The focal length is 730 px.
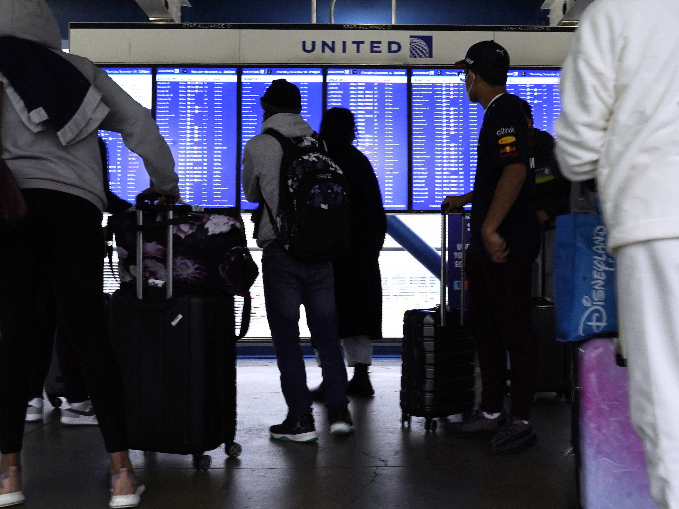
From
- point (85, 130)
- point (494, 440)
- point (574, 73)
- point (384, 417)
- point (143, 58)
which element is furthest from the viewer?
point (143, 58)

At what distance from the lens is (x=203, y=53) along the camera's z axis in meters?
5.66

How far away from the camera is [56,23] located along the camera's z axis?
2.22 metres

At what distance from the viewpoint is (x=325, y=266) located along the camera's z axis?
124 inches

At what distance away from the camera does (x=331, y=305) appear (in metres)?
3.20

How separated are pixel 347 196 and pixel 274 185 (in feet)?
1.02

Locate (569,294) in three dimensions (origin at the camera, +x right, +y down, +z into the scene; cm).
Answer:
(61, 11, 197)

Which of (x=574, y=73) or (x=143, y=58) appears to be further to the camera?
(x=143, y=58)

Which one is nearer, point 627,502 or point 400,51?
point 627,502

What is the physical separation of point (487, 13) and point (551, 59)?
1.75 m

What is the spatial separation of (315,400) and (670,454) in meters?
3.00

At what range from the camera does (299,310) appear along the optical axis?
311 cm

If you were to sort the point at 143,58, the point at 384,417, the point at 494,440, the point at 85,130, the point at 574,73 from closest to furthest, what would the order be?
1. the point at 574,73
2. the point at 85,130
3. the point at 494,440
4. the point at 384,417
5. the point at 143,58

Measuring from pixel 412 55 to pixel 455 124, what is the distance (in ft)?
2.10

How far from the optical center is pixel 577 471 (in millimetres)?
1997

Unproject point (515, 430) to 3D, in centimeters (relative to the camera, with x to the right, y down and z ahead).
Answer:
(69, 69, 290)

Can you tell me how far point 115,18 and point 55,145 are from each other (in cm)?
548

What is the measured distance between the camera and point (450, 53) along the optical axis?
5.72m

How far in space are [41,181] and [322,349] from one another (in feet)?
4.98

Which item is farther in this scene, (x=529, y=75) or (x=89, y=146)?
(x=529, y=75)

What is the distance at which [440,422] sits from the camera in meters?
3.56

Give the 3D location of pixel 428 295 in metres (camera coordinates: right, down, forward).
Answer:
(0.88, 0.41, 7.32)

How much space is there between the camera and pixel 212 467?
2.66 m
